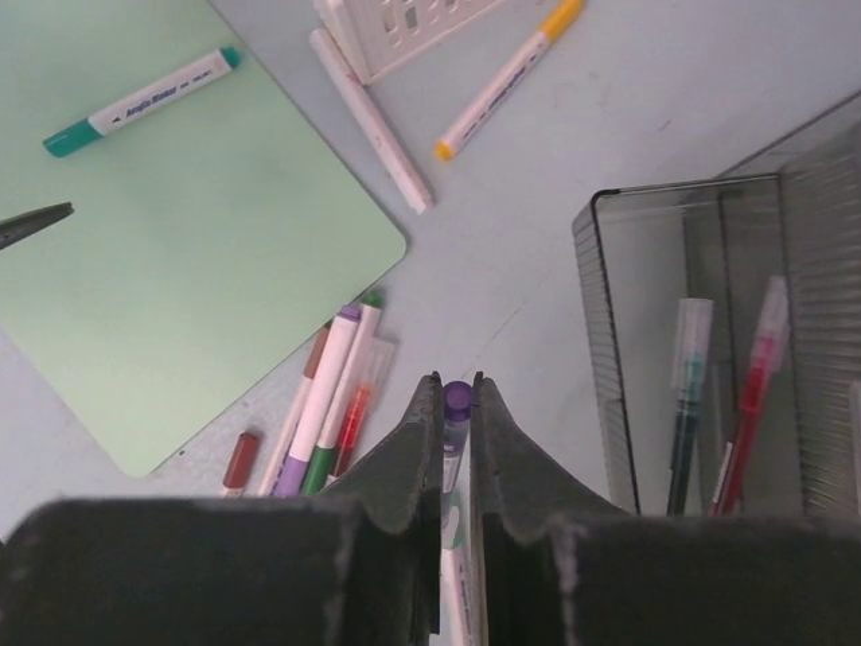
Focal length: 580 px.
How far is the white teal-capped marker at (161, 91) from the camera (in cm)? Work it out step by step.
True span ~ 12.4 cm
Opposite edges: (48, 151), (237, 53)
Span in pixels = sqrt((237 - 48)**2 + (151 - 53)**2) = 213 px
Depth = focal length * true span / span in pixels = 580 * 12.4 / 213 = 33.8 cm
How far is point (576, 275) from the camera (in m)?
0.343
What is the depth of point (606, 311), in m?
0.248
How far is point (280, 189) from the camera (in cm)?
34.2
